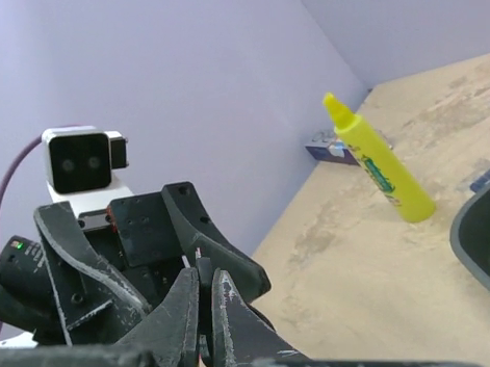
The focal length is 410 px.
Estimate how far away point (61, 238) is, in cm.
23.0
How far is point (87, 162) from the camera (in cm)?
28.4
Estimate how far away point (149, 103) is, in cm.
72.5
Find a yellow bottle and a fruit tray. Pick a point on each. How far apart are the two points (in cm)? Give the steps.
Yellow bottle: at (365, 143), depth ≈ 48.0 cm
Fruit tray: at (481, 237), depth ≈ 41.2 cm
Difference across the image ≈ 14.3 cm
Depth difference = 48.0 - 41.2 = 6.8 cm
Straight-line distance = sqrt(difference across the image^2 + depth difference^2) = sqrt(14.3^2 + 6.8^2) = 15.8 cm
